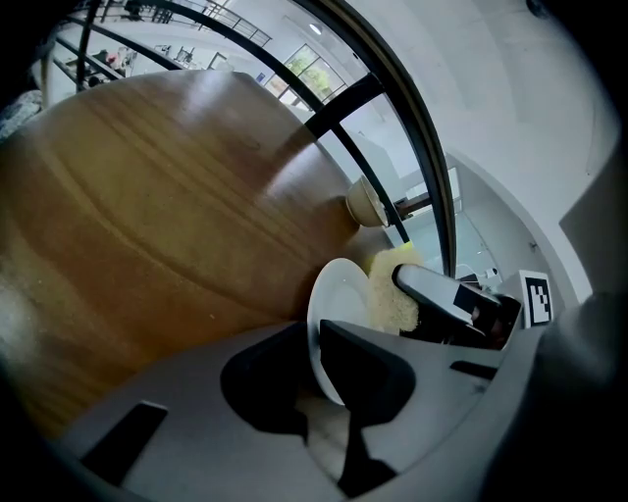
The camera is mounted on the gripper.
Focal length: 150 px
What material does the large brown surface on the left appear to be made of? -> Wood
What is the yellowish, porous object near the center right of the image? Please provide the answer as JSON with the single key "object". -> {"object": "sponge"}
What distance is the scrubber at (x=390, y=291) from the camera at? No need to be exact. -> Somewhere near 5 inches.
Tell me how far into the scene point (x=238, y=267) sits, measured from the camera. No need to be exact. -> Maybe 4 inches.
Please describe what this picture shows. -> A wide-angle view from a gripper shows its black fingers at a white plate, with a yellowish sponge beside it, over a brown wooden surface in a bright white interior.
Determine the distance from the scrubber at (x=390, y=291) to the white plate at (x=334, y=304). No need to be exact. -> My estimate is 2 inches.
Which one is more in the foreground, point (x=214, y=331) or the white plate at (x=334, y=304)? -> point (x=214, y=331)
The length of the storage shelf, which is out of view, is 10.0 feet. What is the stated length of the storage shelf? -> 10.0 feet
